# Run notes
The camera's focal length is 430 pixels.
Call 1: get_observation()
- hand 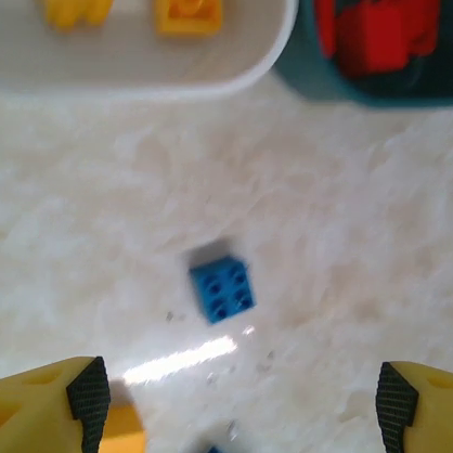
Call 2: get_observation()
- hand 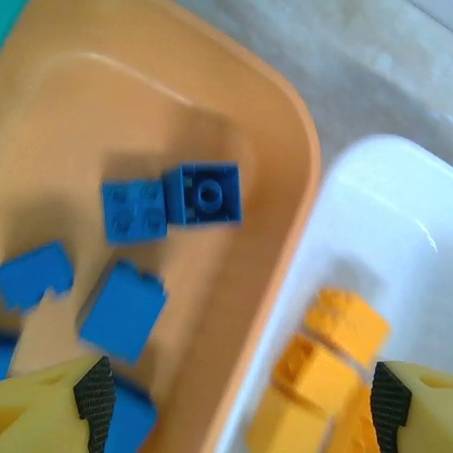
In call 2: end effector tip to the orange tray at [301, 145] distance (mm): 150
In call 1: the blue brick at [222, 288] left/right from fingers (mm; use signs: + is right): -12
